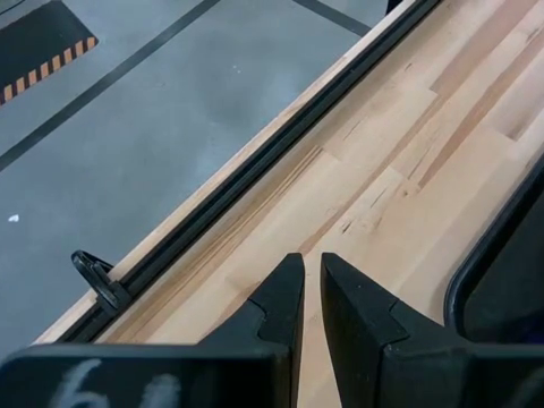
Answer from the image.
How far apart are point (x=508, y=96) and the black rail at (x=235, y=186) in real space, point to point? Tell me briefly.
Point (x=508, y=96) and the black rail at (x=235, y=186) are 0.335m apart.

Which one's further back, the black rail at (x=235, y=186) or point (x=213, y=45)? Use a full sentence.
Measured from the camera, the farther of the black rail at (x=235, y=186) and point (x=213, y=45) is point (x=213, y=45).

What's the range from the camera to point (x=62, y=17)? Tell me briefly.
The range from the camera to point (x=62, y=17) is 1.944m.

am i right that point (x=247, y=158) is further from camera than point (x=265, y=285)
Yes

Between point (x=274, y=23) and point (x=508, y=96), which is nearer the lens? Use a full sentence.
The nearer to the camera, of point (x=508, y=96) and point (x=274, y=23), is point (x=508, y=96).

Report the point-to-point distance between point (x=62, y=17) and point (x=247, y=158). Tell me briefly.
A string stretched from point (x=62, y=17) to point (x=247, y=158) would measure 2.087m.

